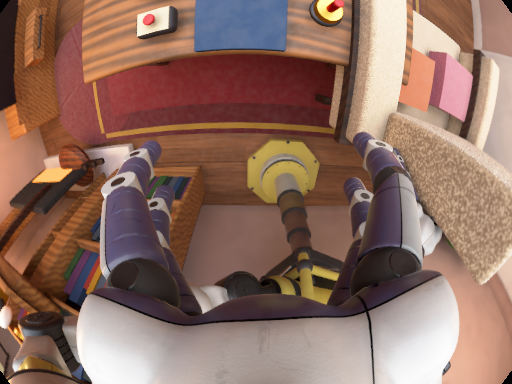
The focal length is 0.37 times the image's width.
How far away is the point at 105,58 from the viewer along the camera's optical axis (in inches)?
15.19

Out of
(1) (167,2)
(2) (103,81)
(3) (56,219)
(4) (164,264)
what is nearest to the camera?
(4) (164,264)

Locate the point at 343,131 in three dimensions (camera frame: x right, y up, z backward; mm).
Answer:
(295, 204, -565)

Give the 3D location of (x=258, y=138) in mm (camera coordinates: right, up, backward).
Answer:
(18, 390, -1334)

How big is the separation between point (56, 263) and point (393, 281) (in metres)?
1.261

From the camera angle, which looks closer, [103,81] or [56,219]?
[103,81]

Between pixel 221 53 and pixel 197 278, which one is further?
pixel 197 278

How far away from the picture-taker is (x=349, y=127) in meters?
0.540

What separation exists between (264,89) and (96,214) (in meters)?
1.401

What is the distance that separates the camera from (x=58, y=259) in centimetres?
55.8

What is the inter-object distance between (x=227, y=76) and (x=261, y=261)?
1.239 meters

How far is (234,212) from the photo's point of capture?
5.278 ft

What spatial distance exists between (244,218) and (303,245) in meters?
0.789

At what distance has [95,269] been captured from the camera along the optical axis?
0.665 m

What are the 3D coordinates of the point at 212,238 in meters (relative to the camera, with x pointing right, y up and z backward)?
(-0.326, -0.349, -1.357)

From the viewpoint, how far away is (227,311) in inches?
1.54

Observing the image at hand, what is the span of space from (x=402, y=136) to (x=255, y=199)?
4.400ft

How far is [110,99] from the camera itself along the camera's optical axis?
1.030m

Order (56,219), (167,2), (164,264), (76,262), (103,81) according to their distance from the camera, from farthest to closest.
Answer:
(56,219) > (103,81) > (76,262) > (167,2) > (164,264)

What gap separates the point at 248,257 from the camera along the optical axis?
4.041ft

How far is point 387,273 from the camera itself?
4.7 centimetres

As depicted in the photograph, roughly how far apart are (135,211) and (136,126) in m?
1.506

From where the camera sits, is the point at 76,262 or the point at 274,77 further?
the point at 274,77
